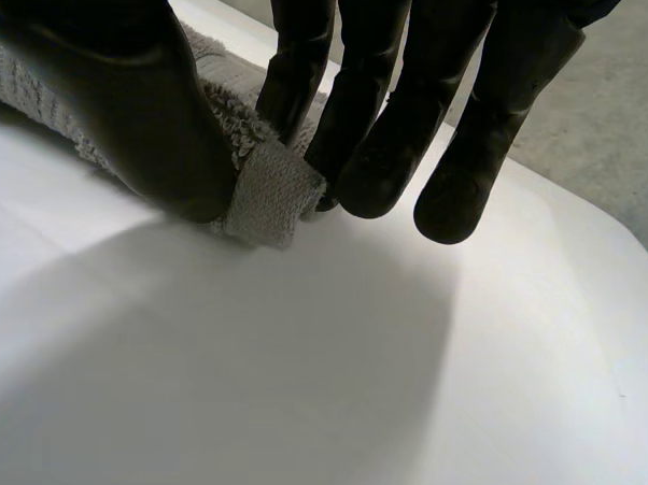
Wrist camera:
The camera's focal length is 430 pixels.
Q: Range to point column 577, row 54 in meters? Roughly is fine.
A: about 0.50 m
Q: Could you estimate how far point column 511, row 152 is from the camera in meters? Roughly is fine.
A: about 0.56 m
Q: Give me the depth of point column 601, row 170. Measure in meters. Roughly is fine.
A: about 0.53 m
